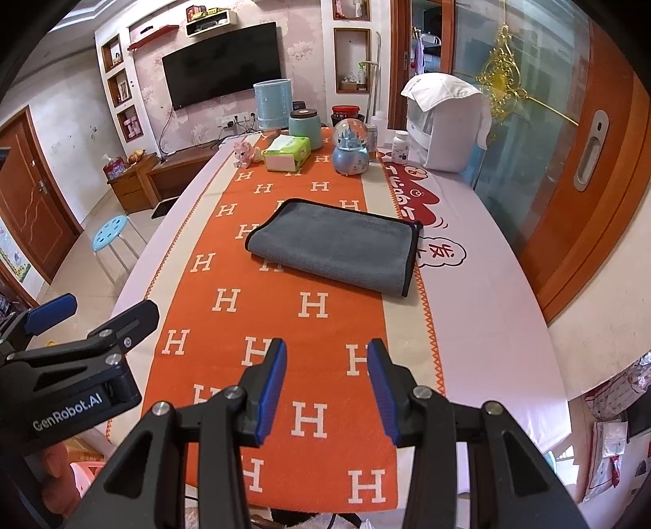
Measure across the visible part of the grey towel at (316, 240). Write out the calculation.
Actual size: about 30.5 cm
Edge pixels: (255, 228), (415, 260)
Size in the image = sqrt((415 - 255)^2 + (260 - 228)^2) = 163 px
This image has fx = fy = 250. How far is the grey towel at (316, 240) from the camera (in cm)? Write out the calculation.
Depth = focal length * actual size / size in the image = 250 * 30.5 / 163 = 46.8 cm
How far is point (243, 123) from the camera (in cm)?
195.1
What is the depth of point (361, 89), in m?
1.68
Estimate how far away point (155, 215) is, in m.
1.96
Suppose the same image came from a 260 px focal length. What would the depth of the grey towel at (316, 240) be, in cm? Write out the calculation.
Depth = focal length * actual size / size in the image = 260 * 30.5 / 163 = 48.7 cm
